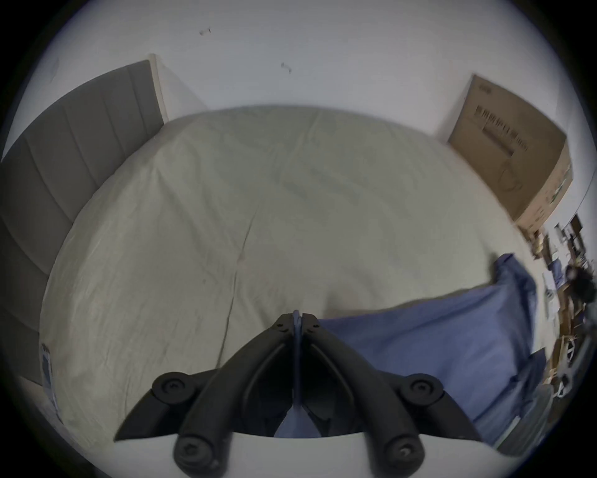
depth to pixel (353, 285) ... 0.184 m
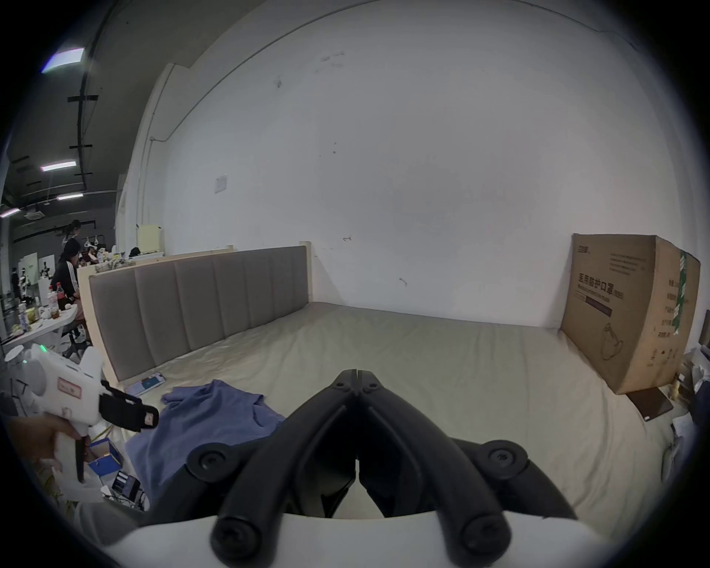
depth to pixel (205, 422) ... 0.332 m
